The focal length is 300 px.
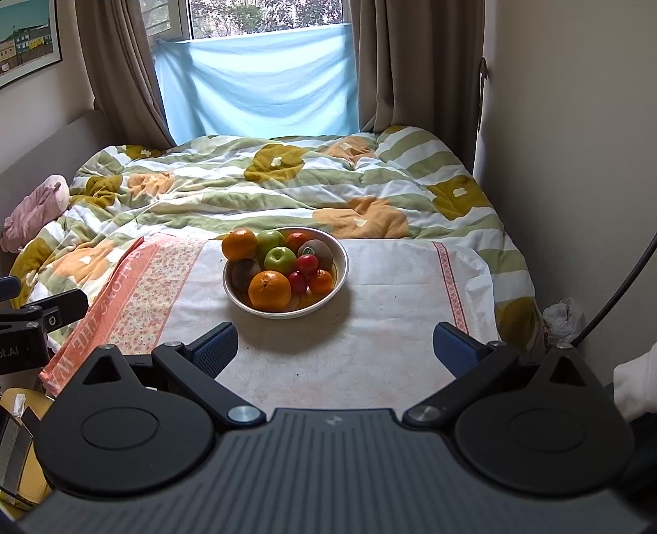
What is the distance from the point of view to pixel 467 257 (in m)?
0.497

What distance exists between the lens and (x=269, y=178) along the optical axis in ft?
3.577

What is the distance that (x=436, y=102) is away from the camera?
4.251ft

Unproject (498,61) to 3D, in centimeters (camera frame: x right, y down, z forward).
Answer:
(73.2, -84.1, 100.8)

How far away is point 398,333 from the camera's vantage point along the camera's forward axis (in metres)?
0.411

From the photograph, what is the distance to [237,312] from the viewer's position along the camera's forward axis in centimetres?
45.0

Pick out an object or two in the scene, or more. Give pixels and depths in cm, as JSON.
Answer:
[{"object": "white bowl", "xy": [341, 263], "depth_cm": 48.8}, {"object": "small tangerine", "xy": [320, 281], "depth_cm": 45.1}, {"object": "floral pink towel", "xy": [136, 296], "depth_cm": 47.7}, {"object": "large orange", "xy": [270, 291], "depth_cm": 41.2}, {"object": "brown kiwi", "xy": [316, 254], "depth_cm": 47.8}]

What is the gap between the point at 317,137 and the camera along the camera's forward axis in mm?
1420

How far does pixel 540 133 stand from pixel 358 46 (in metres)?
0.854

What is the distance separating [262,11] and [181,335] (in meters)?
1.616

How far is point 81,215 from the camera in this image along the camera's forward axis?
0.918 m

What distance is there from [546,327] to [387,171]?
0.725m

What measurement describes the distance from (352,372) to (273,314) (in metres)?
0.131

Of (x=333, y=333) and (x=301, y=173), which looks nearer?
(x=333, y=333)

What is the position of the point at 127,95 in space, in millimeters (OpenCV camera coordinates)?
(-1153, -885, 1274)

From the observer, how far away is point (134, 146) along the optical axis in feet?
4.601

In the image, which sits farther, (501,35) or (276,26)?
(276,26)

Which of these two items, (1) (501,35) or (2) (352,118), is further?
(2) (352,118)
